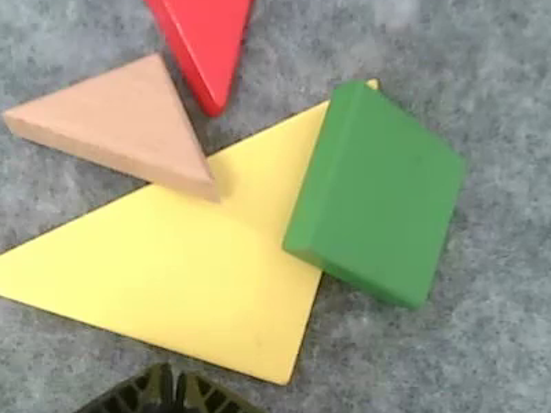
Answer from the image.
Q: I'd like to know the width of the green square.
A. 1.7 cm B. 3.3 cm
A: B
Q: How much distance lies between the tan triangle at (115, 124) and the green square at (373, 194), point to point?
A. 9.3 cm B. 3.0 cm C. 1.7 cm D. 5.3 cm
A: D
